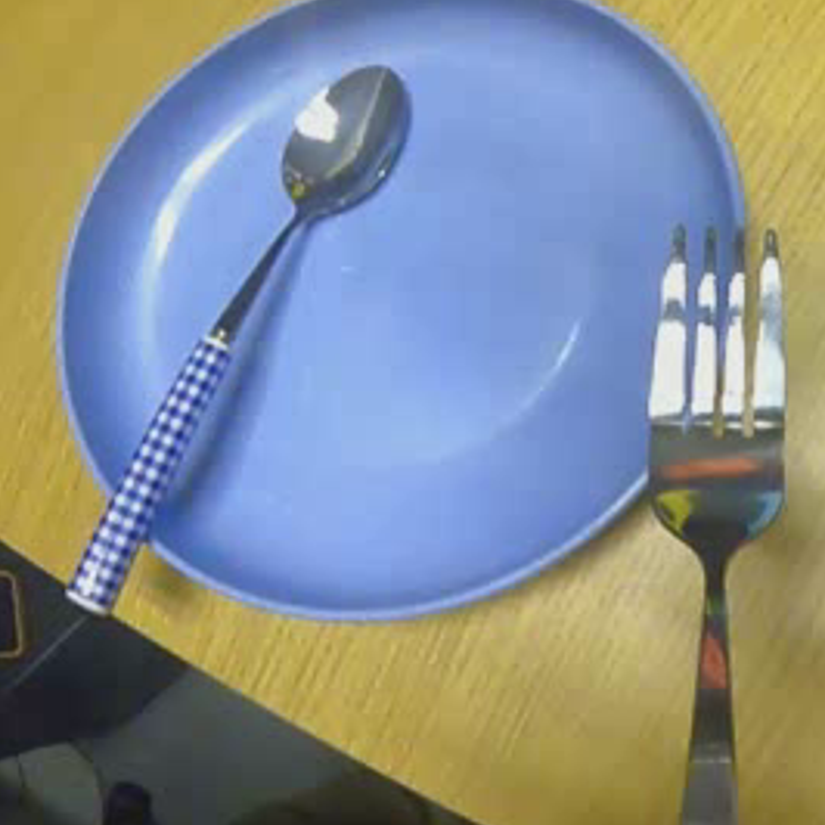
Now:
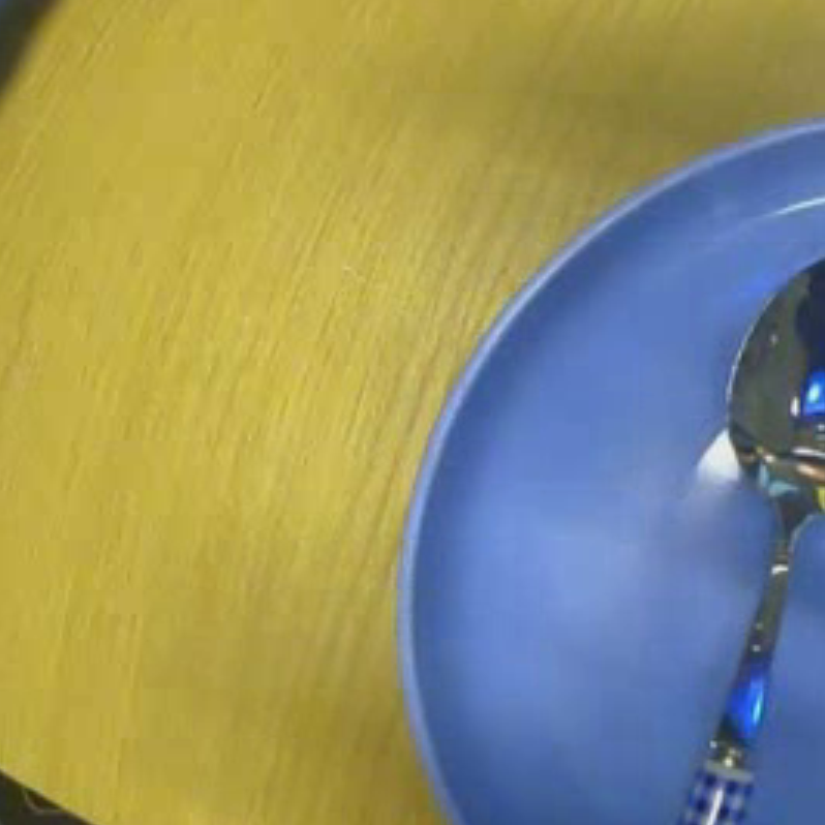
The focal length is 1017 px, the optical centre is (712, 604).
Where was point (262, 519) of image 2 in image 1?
[32, 250]
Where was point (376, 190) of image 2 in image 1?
[144, 63]
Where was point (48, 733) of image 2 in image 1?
out of view
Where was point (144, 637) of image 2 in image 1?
out of view
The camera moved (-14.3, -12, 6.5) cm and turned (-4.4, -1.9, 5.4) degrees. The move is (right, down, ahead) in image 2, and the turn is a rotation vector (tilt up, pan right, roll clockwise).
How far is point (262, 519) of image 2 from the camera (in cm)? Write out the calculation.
Match in image 1: (32, 250)
Lens distortion: too large to triangulate
Estimated depth ≈ 21.1 cm
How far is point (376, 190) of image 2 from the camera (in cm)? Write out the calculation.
Match in image 1: (144, 63)
Lens distortion: too large to triangulate
Estimated depth ≈ 19.8 cm
